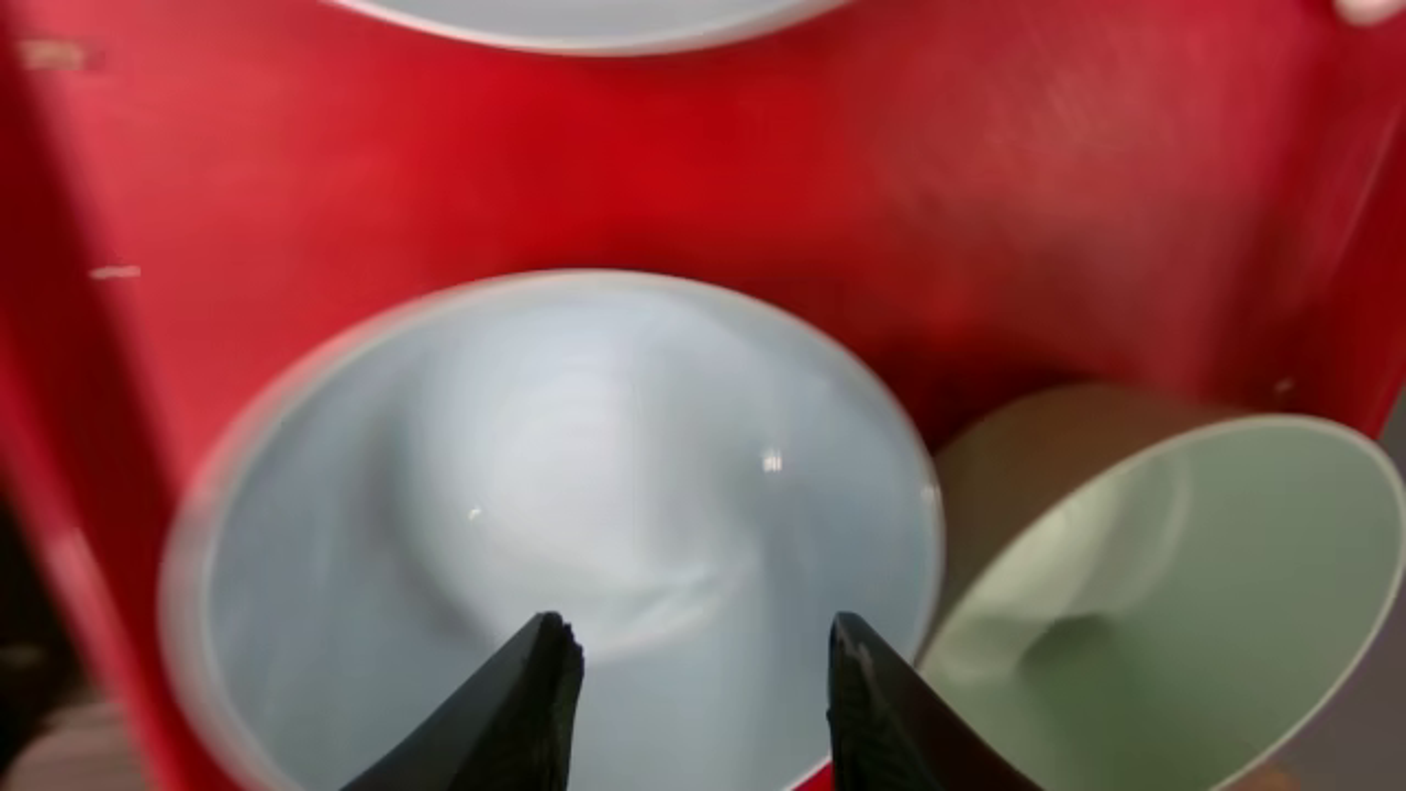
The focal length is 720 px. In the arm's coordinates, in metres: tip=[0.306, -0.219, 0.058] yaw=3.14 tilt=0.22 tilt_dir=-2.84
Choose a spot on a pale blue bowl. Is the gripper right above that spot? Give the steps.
Pale blue bowl: pixel (550, 506)
Where the gripper would land: (640, 446)
Error right in the picture ≈ -0.020 m
Error up in the picture ≈ -0.013 m
Picture right, in the arm's axes = (cos(yaw), sin(yaw)) = (cos(3.14), sin(3.14)) = (-1.000, 0.002)
Picture up, in the arm's axes = (-sin(yaw), cos(yaw)) = (-0.002, -1.000)
Move = error right × picture right + error up × picture up = -0.020 × (-1.000, 0.002) + (-0.013) × (-0.002, -1.000) = (0.020, 0.013) m
Target = tip + move = (0.306, -0.219) + (0.020, 0.013) = (0.326, -0.206) m
Length of the move = √(0.020² + 0.013²) = 0.024 m
Lined up (within 0.02 m)? 0.024 ≥ 0.02, so no
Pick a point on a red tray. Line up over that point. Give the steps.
Red tray: pixel (991, 198)
Where the gripper would land: (640, 446)
Error right in the picture ≈ 0.076 m
Error up in the picture ≈ 0.050 m
Picture right, in the arm's axes = (cos(yaw), sin(yaw)) = (cos(3.14), sin(3.14)) = (-1.000, 0.002)
Picture up, in the arm's axes = (-sin(yaw), cos(yaw)) = (-0.002, -1.000)
Move = error right × picture right + error up × picture up = 0.076 × (-1.000, 0.002) + 0.050 × (-0.002, -1.000) = (-0.076, -0.050) m
Target = tip + move = (0.306, -0.219) + (-0.076, -0.050) = (0.230, -0.269) m
Length of the move = √((-0.076)² + (-0.050)²) = 0.091 m
Lined up to begin with (within 0.02 m)? 0.091 ≥ 0.02, so no
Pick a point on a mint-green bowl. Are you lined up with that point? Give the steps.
Mint-green bowl: pixel (1189, 594)
Where the gripper would land: (640, 446)
Error right in the picture ≈ 0.146 m
Error up in the picture ≈ -0.053 m
Picture right, in the arm's axes = (cos(yaw), sin(yaw)) = (cos(3.14), sin(3.14)) = (-1.000, 0.002)
Picture up, in the arm's axes = (-sin(yaw), cos(yaw)) = (-0.002, -1.000)
Move = error right × picture right + error up × picture up = 0.146 × (-1.000, 0.002) + (-0.053) × (-0.002, -1.000) = (-0.146, 0.053) m
Target = tip + move = (0.306, -0.219) + (-0.146, 0.053) = (0.160, -0.166) m
Length of the move = √((-0.146)² + 0.053²) = 0.155 m
Lined up (within 0.02 m)? 0.155 ≥ 0.02, so no
